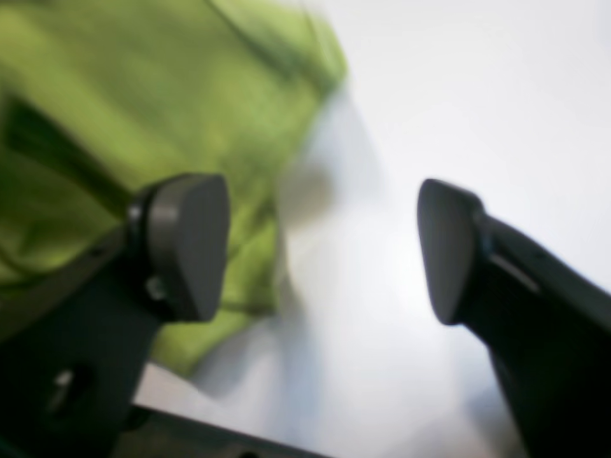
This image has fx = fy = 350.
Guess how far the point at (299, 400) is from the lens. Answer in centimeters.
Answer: 18.0 centimeters
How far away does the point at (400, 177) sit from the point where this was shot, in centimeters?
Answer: 16.8 centimeters
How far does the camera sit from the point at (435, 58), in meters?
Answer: 0.161 meters
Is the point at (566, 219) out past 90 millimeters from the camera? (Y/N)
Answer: Y
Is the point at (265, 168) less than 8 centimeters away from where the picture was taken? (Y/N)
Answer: N
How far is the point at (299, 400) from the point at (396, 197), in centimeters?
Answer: 11.5 centimeters
